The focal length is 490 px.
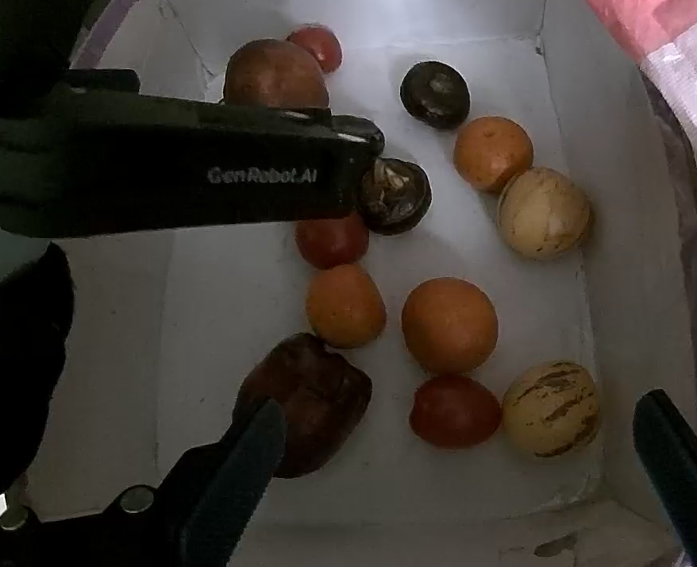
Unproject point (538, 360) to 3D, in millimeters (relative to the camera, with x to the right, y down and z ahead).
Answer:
(94, 40, 231)

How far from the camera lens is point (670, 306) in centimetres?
14.1

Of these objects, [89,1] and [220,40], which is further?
[220,40]

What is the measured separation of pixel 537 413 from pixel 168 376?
202 mm

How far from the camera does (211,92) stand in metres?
0.327

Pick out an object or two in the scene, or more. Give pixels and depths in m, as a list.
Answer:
- mangosteen [399, 200]: 0.249 m

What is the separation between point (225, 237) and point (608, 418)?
0.234 metres

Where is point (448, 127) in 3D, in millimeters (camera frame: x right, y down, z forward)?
(56, -91, 271)

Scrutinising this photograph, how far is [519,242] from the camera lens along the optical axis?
22.2 cm

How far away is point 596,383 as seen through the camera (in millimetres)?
218

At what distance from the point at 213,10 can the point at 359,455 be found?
281 mm

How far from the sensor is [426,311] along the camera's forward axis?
224 millimetres

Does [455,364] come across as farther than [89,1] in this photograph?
Yes

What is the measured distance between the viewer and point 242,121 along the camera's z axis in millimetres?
98

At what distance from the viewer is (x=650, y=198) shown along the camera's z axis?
15.6 cm

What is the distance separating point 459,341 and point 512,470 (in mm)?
72

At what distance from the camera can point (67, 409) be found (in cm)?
20.5
